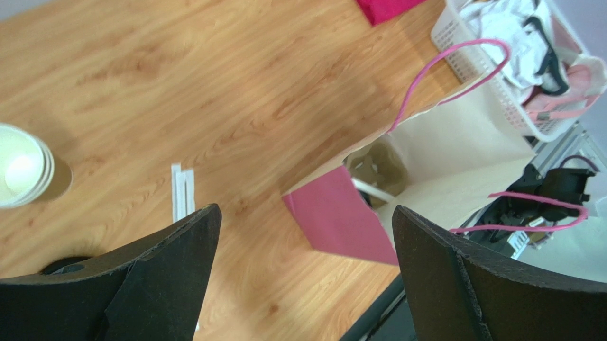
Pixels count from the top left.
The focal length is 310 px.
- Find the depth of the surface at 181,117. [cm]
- Close to 49.6 cm.
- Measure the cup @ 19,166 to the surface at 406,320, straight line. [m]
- 0.600 m
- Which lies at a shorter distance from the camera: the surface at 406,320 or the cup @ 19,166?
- The cup @ 19,166 is in front.
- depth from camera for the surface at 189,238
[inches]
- It's roughly 4.3 in from the lens.
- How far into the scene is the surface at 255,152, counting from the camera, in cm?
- About 52.1 cm from the camera.
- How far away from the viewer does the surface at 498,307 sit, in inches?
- Estimated at 2.6 in.
